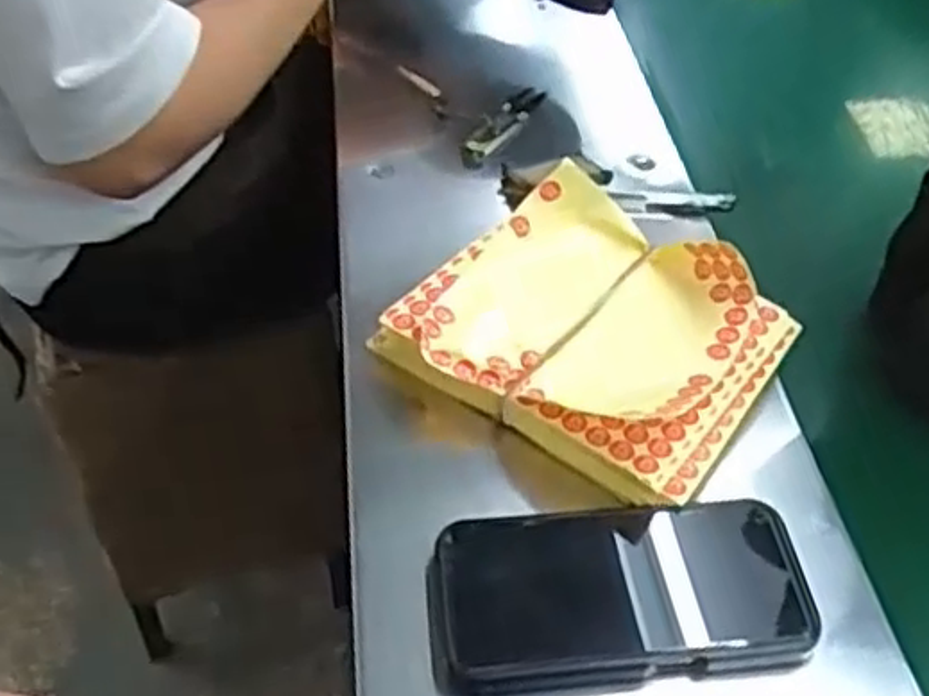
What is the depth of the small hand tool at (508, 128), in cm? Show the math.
Opposite edges: (462, 163), (545, 91)
True span parallel to the image plane ≈ 8.1 cm
Span in the image = √((545 − 462)² + (163 − 91)²) = 110 px
Focal length ≈ 1050 px
Distance from the camera = focal length × true span ÷ span in the image = 1050 × 8.1 ÷ 110 = 77.3 cm
